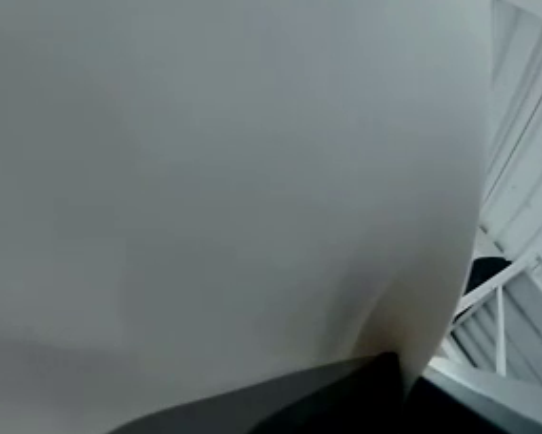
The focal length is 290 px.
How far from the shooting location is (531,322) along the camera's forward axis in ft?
2.29

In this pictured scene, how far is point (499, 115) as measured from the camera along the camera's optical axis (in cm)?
145.0

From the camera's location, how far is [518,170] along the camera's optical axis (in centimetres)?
143.2

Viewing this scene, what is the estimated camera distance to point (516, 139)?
1374 mm

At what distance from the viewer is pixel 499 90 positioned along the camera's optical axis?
1.38m

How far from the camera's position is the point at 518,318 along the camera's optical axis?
2.472ft

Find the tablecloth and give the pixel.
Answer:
(160, 117)

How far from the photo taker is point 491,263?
2.273 ft

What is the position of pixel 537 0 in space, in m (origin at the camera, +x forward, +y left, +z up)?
(0.806, -1.190, 1.147)

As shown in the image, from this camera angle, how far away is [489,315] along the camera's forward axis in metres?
0.92
